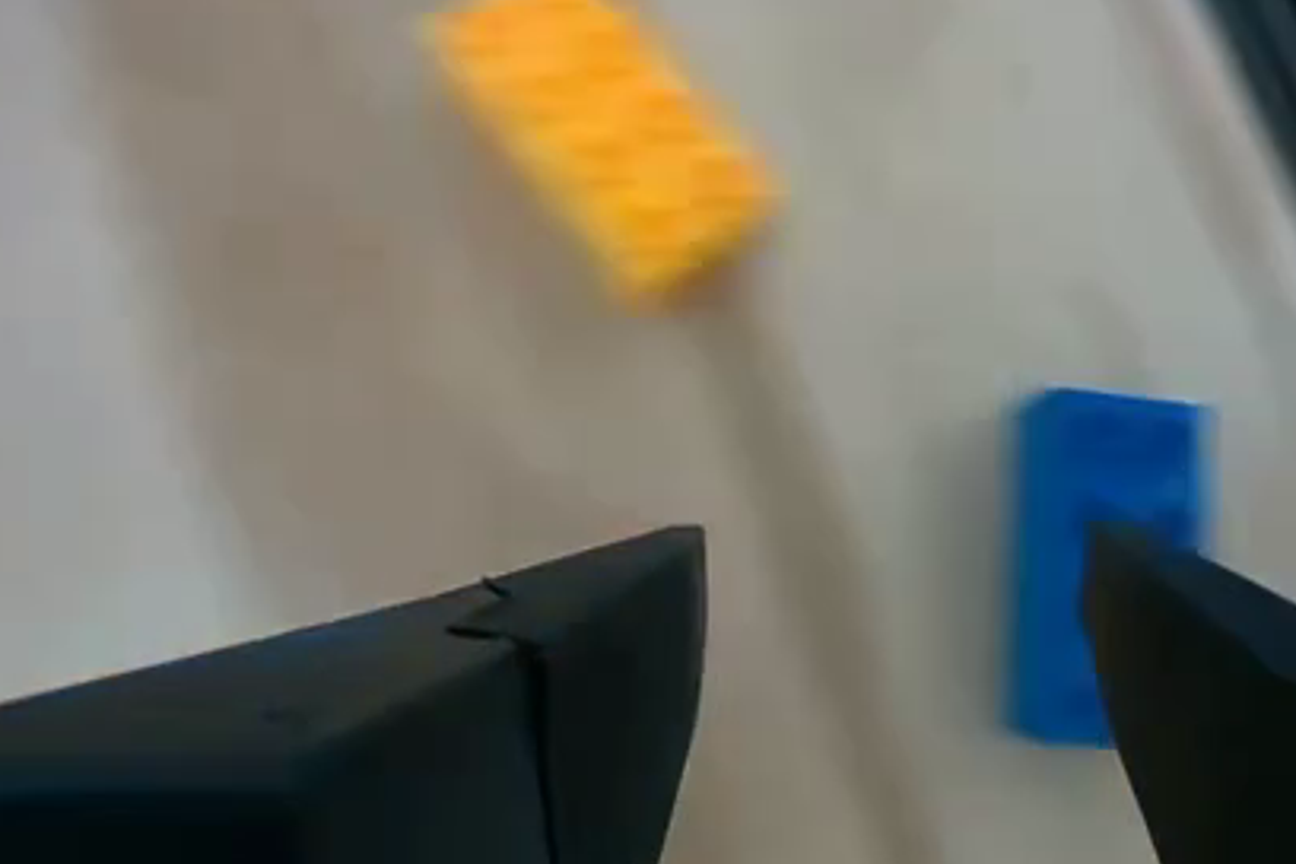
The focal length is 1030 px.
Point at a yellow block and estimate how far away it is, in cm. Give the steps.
Pixel: (576, 90)
Edges: (532, 173), (670, 61)
Size in pixels = √((670 − 532)² + (173 − 61)²) = 178 px
Actual size ≈ 3.6 cm
Depth = focal length × actual size ÷ size in pixels = 1030 × 3.6 ÷ 178 = 20.8 cm
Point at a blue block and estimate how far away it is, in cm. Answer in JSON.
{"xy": [1103, 446], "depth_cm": 20.0}
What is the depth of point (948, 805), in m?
0.200
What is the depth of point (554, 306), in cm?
21.1
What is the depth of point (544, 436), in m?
0.204
